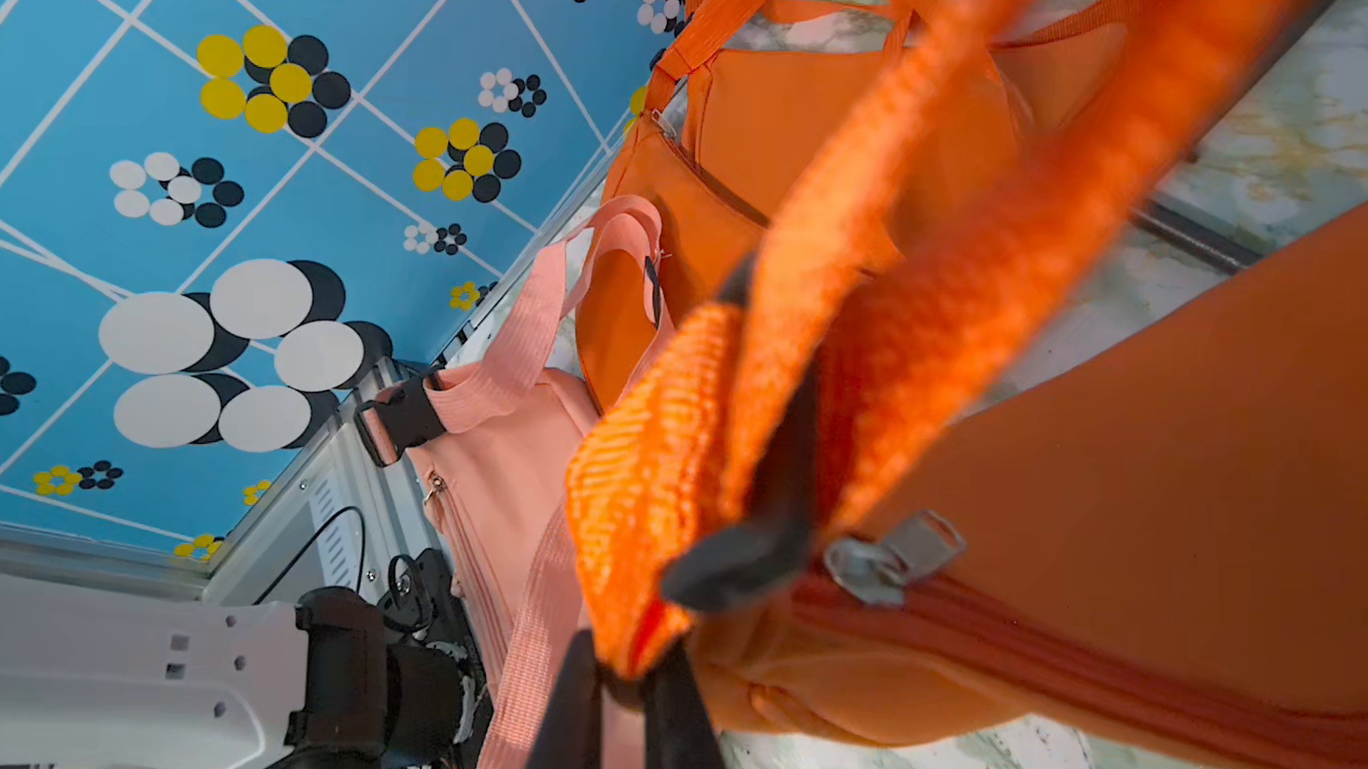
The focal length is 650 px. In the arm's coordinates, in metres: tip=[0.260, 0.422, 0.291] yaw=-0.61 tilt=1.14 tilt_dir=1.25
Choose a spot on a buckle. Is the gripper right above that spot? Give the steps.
Buckle: at (412, 425)
Spot straight below the gripper: (932, 734)
Error right in the image ≈ -0.260 m
Error up in the image ≈ 0.159 m
Image right, in the arm's axes = (cos(yaw), sin(yaw)) = (cos(-0.61), sin(-0.61)) = (0.820, -0.573)
Image up, in the arm's axes = (-sin(yaw), cos(yaw)) = (0.573, 0.820)
Move = error right × image right + error up × image up = -0.260 × (0.820, -0.573) + 0.159 × (0.573, 0.820) = (-0.122, 0.279) m
Goal = tip + move = (0.260, 0.422) + (-0.122, 0.279) = (0.138, 0.701) m
Distance to move = √((-0.122)² + 0.279²) = 0.305 m
Lined up (within 0.02 m)? 0.305 ≥ 0.02, so no
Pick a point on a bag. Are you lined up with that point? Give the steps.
Bag: at (490, 425)
Spot straight below the gripper: (932, 734)
Error right in the image ≈ -0.229 m
Error up in the image ≈ 0.167 m
Image right, in the arm's axes = (cos(yaw), sin(yaw)) = (cos(-0.61), sin(-0.61)) = (0.820, -0.573)
Image up, in the arm's axes = (-sin(yaw), cos(yaw)) = (0.573, 0.820)
Move = error right × image right + error up × image up = -0.229 × (0.820, -0.573) + 0.167 × (0.573, 0.820) = (-0.092, 0.268) m
Goal = tip + move = (0.260, 0.422) + (-0.092, 0.268) = (0.168, 0.690) m
Distance to move = √((-0.092)² + 0.268²) = 0.283 m
Lined up (within 0.02 m)? 0.283 ≥ 0.02, so no
